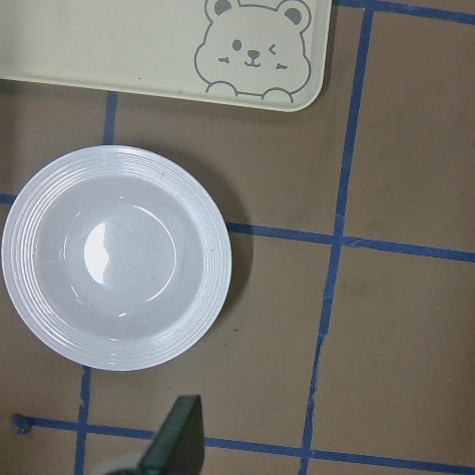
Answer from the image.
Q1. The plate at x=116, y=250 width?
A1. Around 0.221 m, I'd say.

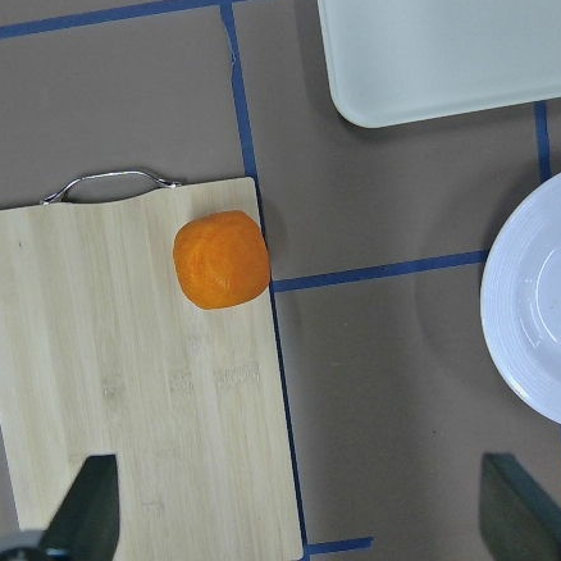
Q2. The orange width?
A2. Around 0.067 m, I'd say.

